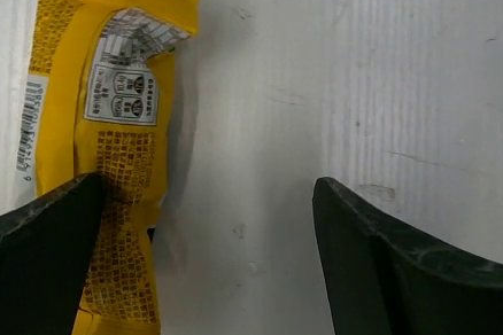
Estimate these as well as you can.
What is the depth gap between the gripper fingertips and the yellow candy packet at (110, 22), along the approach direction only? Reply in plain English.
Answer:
Only counting the approach direction, the yellow candy packet at (110, 22) is forward of the fingertip plane by 3.3 cm.
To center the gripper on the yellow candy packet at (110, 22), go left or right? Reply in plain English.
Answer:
To line up with the yellow candy packet at (110, 22), the gripper must shift left.
